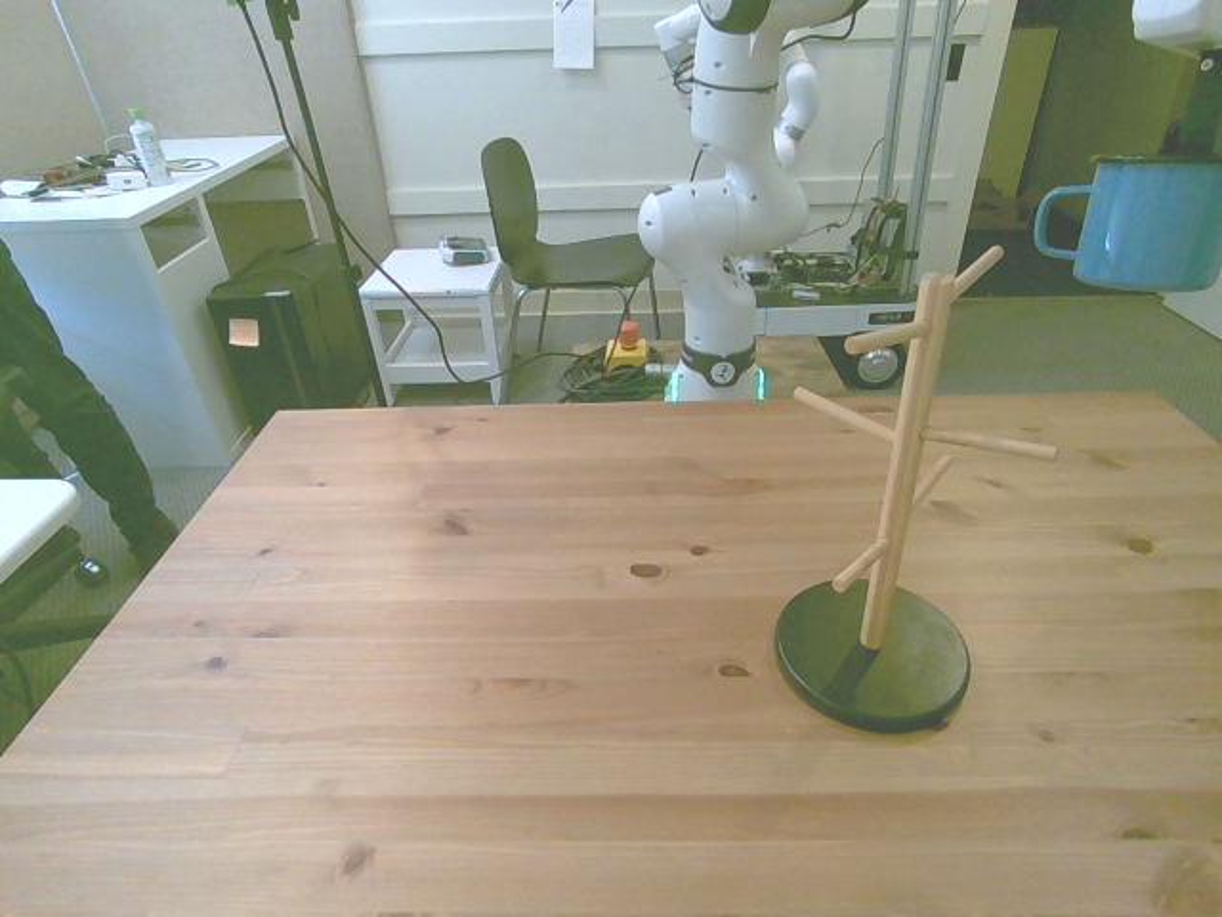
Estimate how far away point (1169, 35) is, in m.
0.430
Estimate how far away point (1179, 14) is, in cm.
41.2
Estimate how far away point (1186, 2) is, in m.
0.407
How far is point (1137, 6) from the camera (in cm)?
42.8
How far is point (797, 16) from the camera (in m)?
0.815
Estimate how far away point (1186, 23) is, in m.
0.413
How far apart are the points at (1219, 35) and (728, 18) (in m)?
0.488
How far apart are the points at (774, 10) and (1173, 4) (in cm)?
46.5
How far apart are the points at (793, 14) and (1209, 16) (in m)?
0.484
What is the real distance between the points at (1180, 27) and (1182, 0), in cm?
1.4
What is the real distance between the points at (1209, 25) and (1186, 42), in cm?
4.7
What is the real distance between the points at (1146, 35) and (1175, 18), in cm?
2.1
